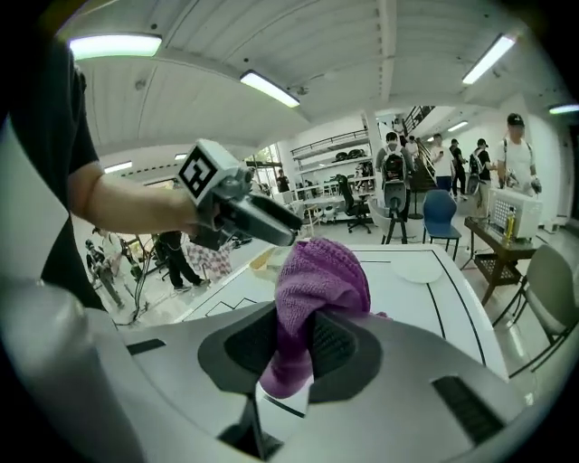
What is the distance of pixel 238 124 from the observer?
3.145m

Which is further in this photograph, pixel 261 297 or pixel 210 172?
pixel 261 297

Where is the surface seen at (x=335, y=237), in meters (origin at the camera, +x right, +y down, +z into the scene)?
(1.095, 0.049, 3.191)

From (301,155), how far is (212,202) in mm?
4566

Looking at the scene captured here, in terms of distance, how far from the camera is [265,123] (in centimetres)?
347.4

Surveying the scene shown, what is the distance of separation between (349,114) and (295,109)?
5.781ft

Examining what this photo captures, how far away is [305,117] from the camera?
3.446m

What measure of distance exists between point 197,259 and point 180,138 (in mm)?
3425

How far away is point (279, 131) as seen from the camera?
4.218m

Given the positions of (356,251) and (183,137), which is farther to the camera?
(183,137)

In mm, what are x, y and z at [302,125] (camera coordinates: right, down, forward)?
(431, -3679, 3826)

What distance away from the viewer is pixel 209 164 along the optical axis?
0.143 m

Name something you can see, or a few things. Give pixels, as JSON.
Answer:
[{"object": "purple cloth", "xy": [317, 289]}]

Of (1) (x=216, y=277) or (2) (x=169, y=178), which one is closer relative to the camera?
(1) (x=216, y=277)

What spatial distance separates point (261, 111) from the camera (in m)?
2.814

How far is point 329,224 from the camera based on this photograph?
4.070 metres

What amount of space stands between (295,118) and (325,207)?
303.6 centimetres

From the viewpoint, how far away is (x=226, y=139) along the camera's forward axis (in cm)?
381.4
